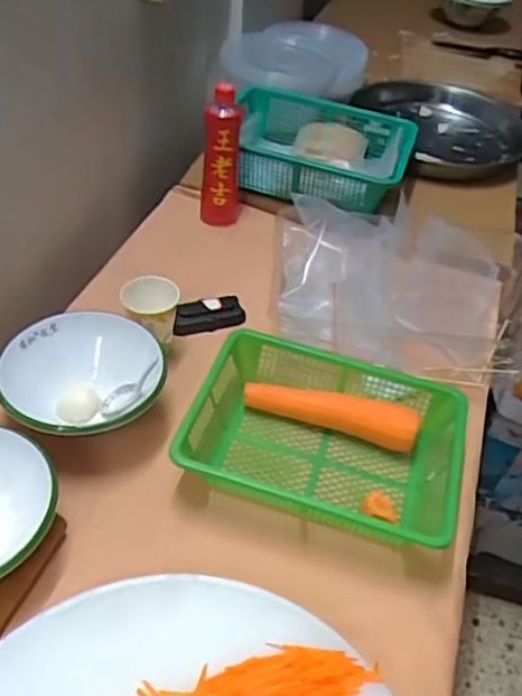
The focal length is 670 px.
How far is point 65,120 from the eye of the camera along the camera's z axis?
3.399ft

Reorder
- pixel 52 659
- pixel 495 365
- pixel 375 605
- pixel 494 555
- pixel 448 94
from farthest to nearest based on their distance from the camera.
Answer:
1. pixel 448 94
2. pixel 494 555
3. pixel 495 365
4. pixel 375 605
5. pixel 52 659

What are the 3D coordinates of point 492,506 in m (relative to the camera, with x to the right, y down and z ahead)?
(0.433, 0.296, 1.246)

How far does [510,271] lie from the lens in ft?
3.507

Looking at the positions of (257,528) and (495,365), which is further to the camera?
(495,365)

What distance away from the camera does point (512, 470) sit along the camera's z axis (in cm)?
116.2

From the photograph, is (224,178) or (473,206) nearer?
(224,178)

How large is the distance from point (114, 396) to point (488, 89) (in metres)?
1.273

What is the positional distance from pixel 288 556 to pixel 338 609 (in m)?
0.073

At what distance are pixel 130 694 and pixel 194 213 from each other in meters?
0.794

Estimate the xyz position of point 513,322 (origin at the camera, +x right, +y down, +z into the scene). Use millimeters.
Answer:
(376, -38, 992)

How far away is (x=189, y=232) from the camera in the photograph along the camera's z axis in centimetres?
116.7

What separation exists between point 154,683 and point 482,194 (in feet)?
3.636

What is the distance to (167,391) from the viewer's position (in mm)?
851

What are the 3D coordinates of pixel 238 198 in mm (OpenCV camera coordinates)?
(-39, -256, 1151)

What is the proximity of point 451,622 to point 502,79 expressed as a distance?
1.459 meters

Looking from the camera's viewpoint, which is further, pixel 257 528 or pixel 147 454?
pixel 147 454

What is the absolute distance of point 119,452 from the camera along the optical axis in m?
0.823

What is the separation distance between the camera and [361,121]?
1.238 meters

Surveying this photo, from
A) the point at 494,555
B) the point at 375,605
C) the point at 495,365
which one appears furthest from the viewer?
the point at 494,555

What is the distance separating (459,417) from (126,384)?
39.8 cm

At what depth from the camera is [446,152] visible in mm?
1367

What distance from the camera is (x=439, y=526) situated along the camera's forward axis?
67.3 cm
